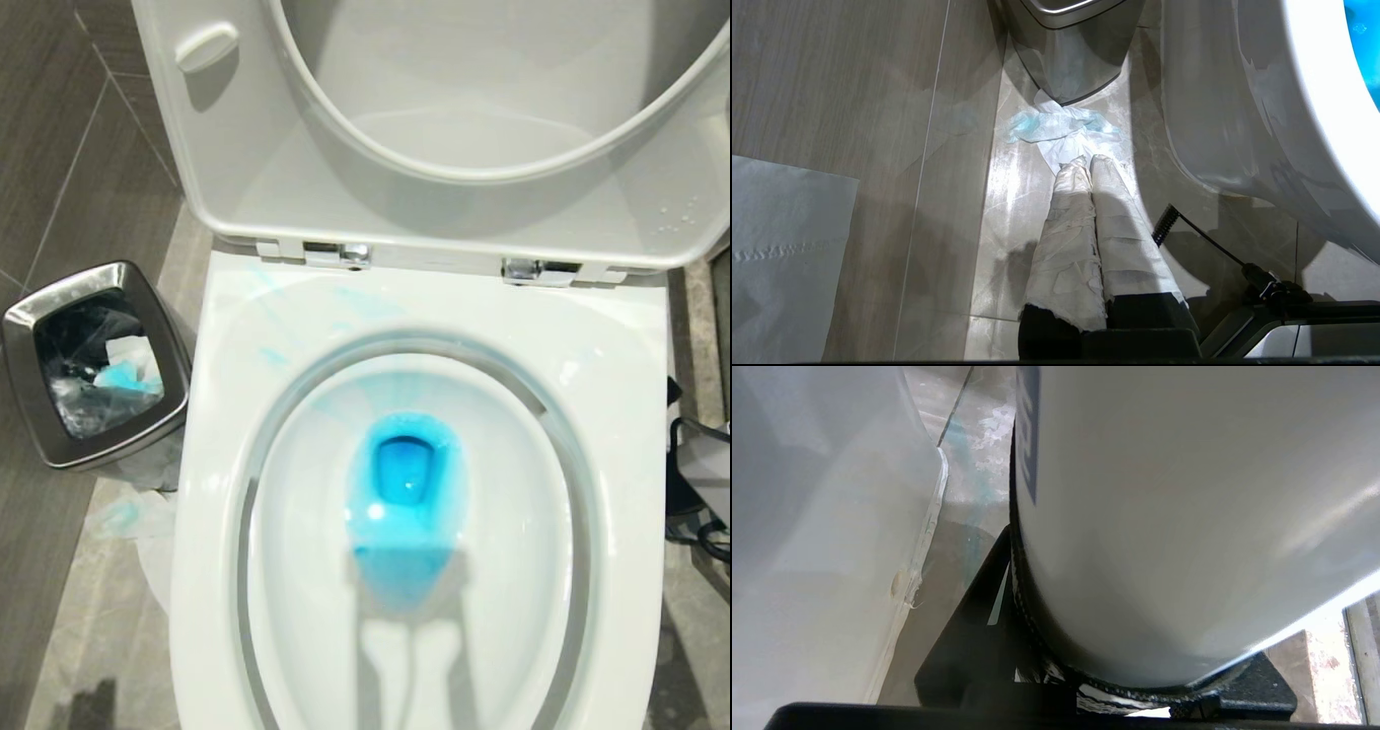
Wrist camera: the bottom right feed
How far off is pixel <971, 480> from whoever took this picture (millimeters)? 277 mm
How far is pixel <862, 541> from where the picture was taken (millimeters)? 196 mm
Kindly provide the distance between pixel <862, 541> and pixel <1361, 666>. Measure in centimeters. 38.2 cm
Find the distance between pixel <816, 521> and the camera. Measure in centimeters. 16.3 cm
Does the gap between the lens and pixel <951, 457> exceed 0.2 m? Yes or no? yes
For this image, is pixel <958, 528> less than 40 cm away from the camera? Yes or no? yes
